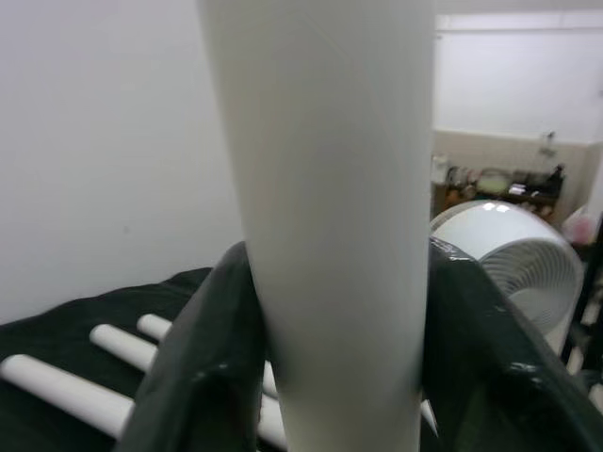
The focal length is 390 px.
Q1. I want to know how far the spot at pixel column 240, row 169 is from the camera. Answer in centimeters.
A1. around 6.1 cm

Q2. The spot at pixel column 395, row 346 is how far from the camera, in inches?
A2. around 2.6 in

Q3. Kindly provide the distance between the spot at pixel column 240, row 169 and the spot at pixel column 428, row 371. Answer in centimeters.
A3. around 4.9 cm

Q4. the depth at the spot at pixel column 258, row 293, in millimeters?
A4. around 69 mm

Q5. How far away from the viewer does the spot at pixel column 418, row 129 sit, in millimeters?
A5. around 59 mm

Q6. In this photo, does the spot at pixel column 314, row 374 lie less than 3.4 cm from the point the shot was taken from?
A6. no

